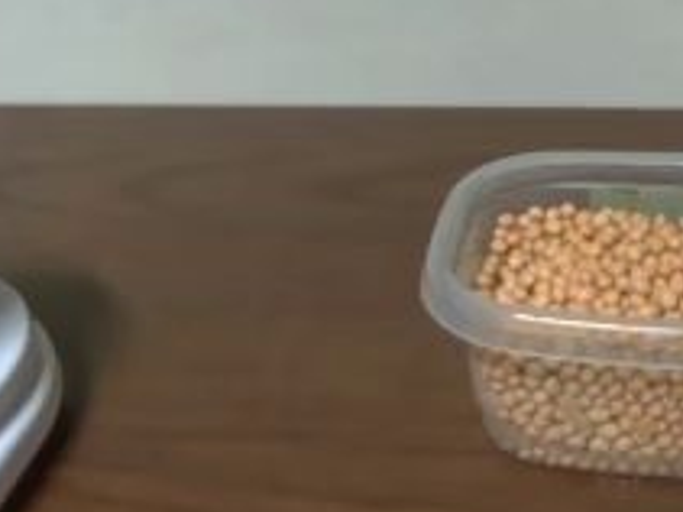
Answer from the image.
Question: Quick one: depth of the surface at (574, 396)?
Answer: About 32.3 cm from the camera.

Question: Quick one: depth of the surface at (241, 27)?
Answer: About 63.3 cm from the camera.

Question: Quick one: depth of the surface at (24, 98)?
Answer: About 69.2 cm from the camera.

Question: Quick one: depth of the surface at (231, 319)?
Answer: About 45.7 cm from the camera.

